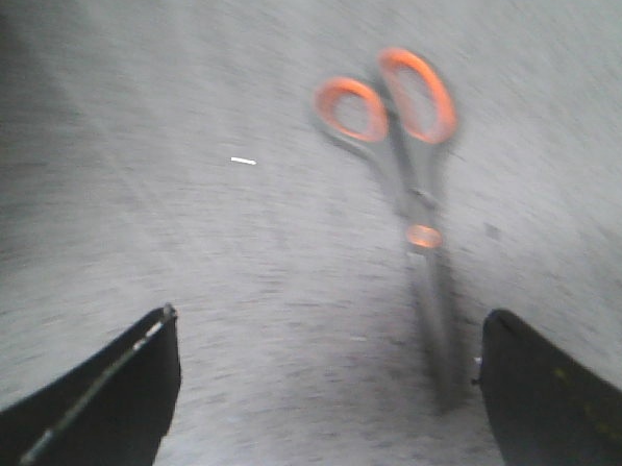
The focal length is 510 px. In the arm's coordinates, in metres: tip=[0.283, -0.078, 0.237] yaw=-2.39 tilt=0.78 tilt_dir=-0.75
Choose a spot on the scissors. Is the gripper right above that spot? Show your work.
Scissors: pixel (401, 148)
Going straight down, the gripper lands at: (358, 389)
Offset right in the picture ≈ 0.029 m
Offset up in the picture ≈ 0.119 m
Picture right, in the arm's axes = (cos(yaw), sin(yaw)) = (cos(-2.39), sin(-2.39)) = (-0.731, -0.683)
Picture up, in the arm's axes = (-sin(yaw), cos(yaw)) = (0.683, -0.731)
Move = offset right × picture right + offset up × picture up = 0.029 × (-0.731, -0.683) + 0.119 × (0.683, -0.731) = (0.060, -0.107) m
Target = tip + move = (0.283, -0.078) + (0.060, -0.107) = (0.343, -0.185) m
Distance to move = √(0.060² + (-0.107)²) = 0.123 m
Lined up (within 0.02 m)? 0.123 ≥ 0.02, so no
